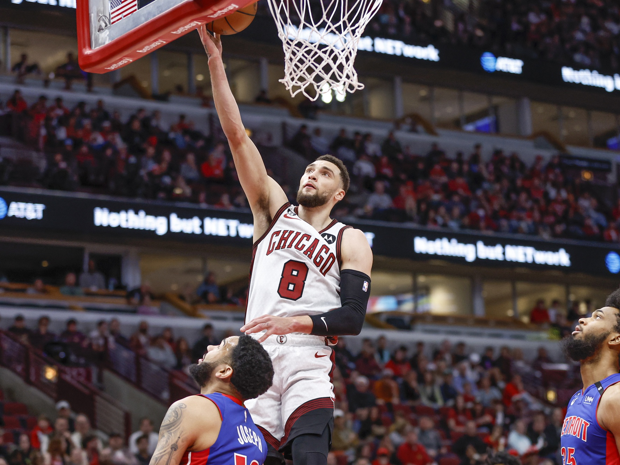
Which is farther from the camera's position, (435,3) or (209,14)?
(435,3)

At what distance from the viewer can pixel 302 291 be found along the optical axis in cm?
456

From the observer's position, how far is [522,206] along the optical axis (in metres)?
22.4

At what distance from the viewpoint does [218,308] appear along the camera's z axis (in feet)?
58.5

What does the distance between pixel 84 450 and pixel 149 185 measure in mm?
7513

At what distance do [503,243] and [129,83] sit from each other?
9.56 metres

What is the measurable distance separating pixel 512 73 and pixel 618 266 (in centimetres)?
650

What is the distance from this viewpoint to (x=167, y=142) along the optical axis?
1899 cm

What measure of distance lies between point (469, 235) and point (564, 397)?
14.2ft

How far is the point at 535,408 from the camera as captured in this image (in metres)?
16.2

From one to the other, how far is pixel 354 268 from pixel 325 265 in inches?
6.0

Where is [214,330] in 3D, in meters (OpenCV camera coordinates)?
(-1.75, 1.78, 16.50)

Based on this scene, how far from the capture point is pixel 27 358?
1344cm

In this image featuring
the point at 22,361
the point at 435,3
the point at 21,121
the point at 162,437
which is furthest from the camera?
the point at 435,3

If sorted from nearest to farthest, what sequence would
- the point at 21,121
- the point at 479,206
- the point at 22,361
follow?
the point at 22,361
the point at 21,121
the point at 479,206

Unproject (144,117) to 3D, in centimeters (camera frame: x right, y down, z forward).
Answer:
(-352, -245, 1926)

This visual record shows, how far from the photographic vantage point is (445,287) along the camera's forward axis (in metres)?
24.9

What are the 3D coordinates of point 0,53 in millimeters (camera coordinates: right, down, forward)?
(-7405, -4278, 21673)

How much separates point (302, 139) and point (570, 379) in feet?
26.3

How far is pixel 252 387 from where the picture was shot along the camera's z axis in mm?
4056

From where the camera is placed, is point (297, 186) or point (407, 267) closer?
point (297, 186)

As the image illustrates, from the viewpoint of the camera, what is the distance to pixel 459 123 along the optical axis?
2785 centimetres

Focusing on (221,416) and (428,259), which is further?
(428,259)
